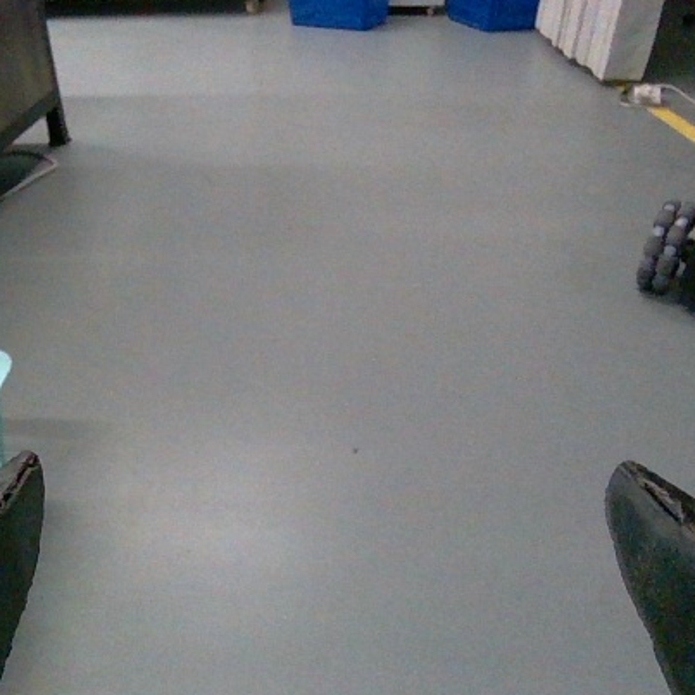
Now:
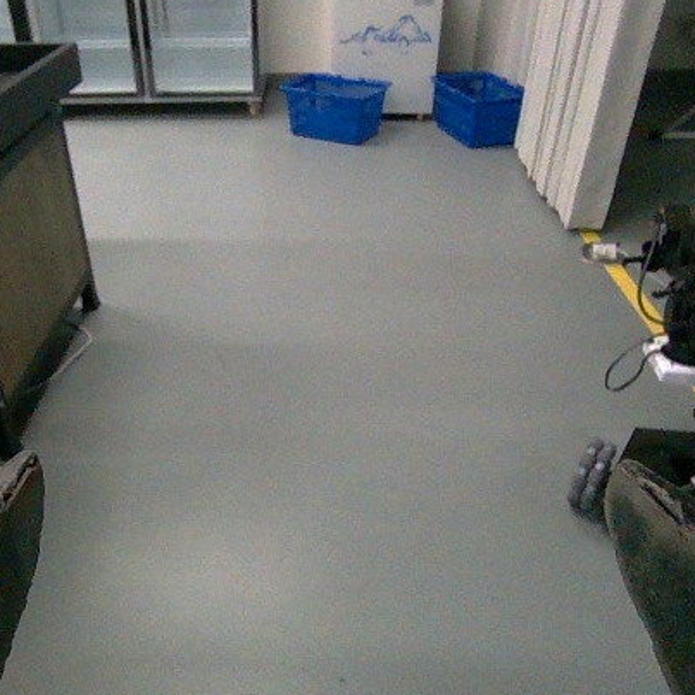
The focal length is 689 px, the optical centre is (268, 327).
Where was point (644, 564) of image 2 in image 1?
on the gripper
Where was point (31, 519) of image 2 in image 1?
on the gripper
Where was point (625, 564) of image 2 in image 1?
on the gripper
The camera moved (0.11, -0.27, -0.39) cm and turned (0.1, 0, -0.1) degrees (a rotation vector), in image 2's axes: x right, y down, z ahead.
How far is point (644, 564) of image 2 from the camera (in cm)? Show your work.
Same point in image 1: it moves with the camera, so can't triangulate
Estimated depth: about 9.0 cm
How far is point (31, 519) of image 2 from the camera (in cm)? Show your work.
Same point in image 1: it moves with the camera, so can't triangulate
Estimated depth: about 9.4 cm
